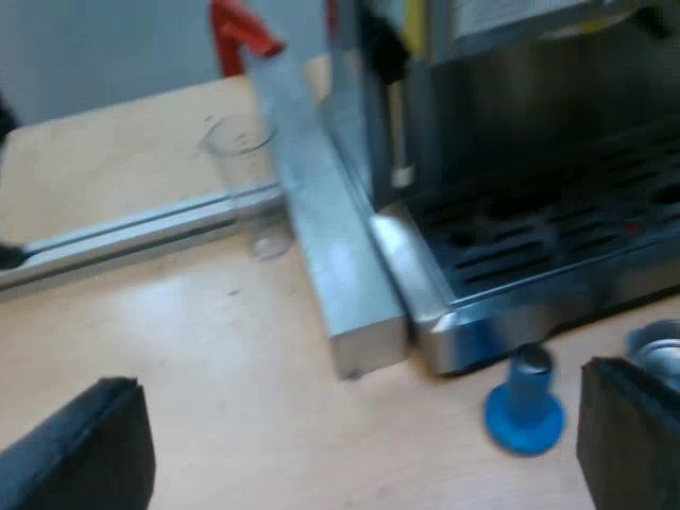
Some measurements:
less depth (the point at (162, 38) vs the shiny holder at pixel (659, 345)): the shiny holder at pixel (659, 345)
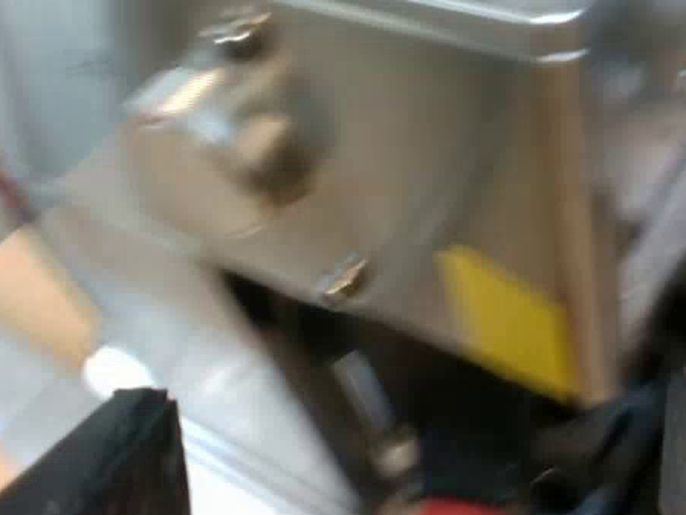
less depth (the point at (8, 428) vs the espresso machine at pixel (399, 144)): the espresso machine at pixel (399, 144)
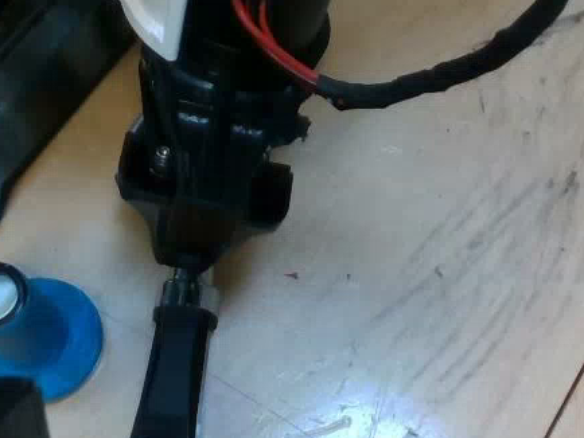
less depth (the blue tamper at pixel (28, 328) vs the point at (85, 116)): the blue tamper at pixel (28, 328)
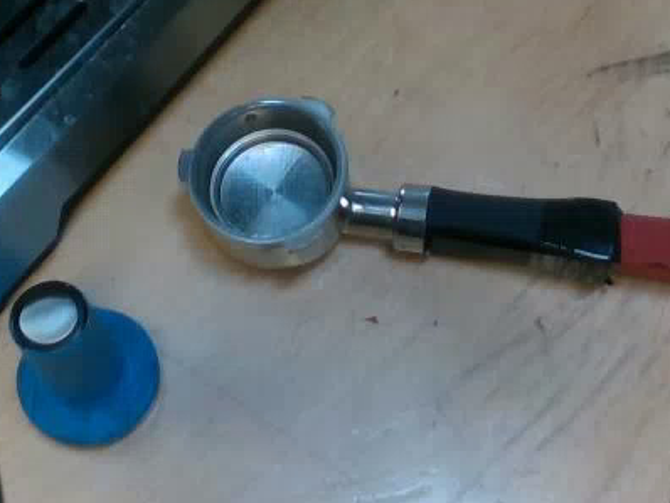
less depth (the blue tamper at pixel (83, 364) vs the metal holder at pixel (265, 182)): the blue tamper
